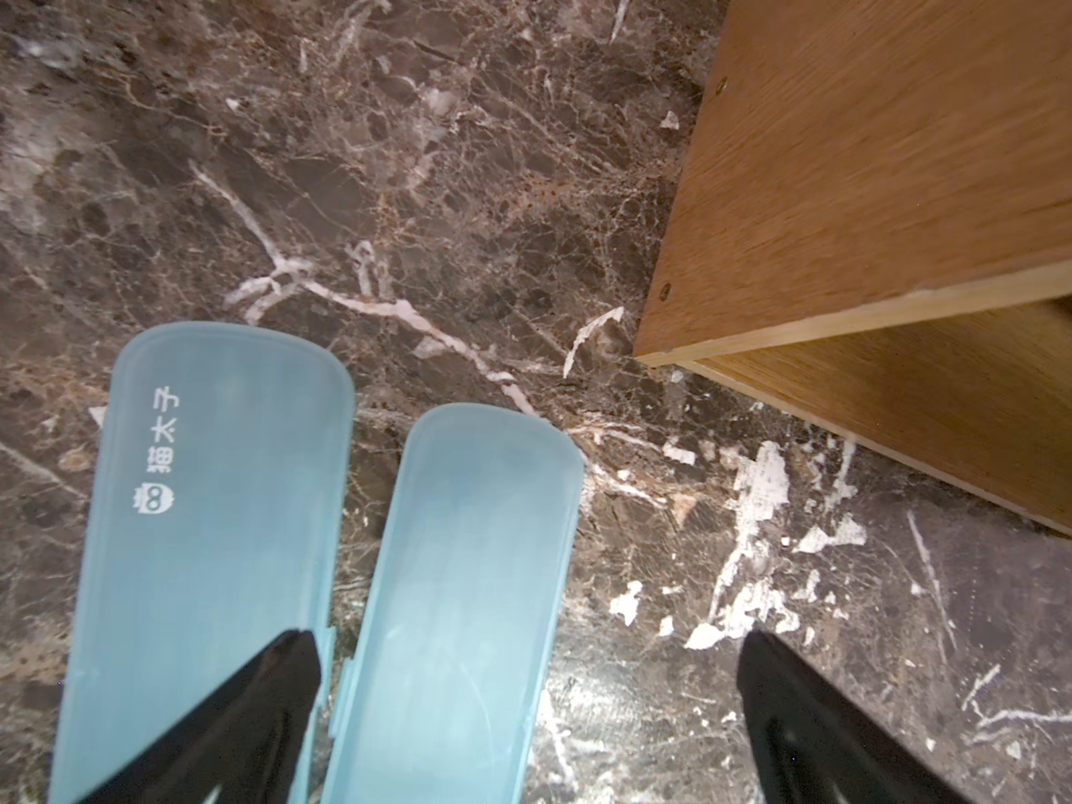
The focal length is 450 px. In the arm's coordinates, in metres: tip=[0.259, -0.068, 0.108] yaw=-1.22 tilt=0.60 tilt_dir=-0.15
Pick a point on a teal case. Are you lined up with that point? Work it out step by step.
Teal case: at (212, 537)
Spot straight below the gripper: (460, 549)
Error right in the picture ≈ -0.084 m
Error up in the picture ≈ 0.010 m
Picture right, in the arm's axes = (cos(yaw), sin(yaw)) = (cos(-1.22), sin(-1.22)) = (0.344, -0.939)
Picture up, in the arm's axes = (-sin(yaw), cos(yaw)) = (0.939, 0.344)
Move = error right · picture right + error up · picture up = -0.084 · (0.344, -0.939) + 0.010 · (0.939, 0.344) = (-0.020, 0.082) m
Goal = tip + move = (0.259, -0.068) + (-0.020, 0.082) = (0.239, 0.014) m
Length of the move = √((-0.020)² + 0.082²) = 0.084 m
Lined up (within 0.02 m)? 0.084 ≥ 0.02, so no
